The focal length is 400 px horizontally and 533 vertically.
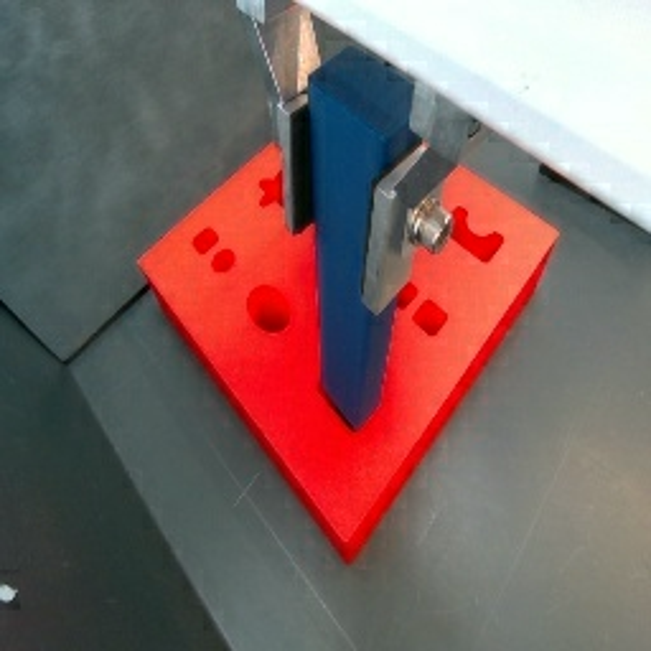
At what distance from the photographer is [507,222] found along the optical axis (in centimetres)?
29.8

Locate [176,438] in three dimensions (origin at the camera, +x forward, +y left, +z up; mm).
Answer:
(301, 107, -63)

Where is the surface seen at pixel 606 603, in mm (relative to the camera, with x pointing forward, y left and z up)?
(231, -169, -121)

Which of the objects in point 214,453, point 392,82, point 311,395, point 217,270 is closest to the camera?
point 392,82

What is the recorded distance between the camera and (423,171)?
11.7cm

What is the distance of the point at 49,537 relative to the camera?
0.193 m

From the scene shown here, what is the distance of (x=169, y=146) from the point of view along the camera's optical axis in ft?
1.214

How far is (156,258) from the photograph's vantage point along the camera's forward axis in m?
0.315

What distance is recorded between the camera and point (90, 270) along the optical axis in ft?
1.125

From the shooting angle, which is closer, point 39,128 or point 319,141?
point 319,141

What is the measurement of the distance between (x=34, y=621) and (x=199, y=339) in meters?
0.148

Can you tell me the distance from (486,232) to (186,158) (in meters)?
0.273

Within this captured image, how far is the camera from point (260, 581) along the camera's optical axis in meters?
0.253

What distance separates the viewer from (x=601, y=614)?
0.753 feet

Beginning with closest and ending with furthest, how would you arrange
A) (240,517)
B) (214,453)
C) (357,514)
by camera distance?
(357,514), (240,517), (214,453)

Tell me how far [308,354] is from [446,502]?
117 mm

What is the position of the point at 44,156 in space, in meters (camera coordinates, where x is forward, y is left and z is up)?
(0.323, 0.224, 0.106)

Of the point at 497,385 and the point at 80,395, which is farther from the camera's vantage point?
the point at 80,395

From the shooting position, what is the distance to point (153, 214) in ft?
1.203

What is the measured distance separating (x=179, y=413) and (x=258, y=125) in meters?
0.234

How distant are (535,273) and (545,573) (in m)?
0.150

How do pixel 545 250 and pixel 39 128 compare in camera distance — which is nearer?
pixel 545 250

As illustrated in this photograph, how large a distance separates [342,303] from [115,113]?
28.4 cm
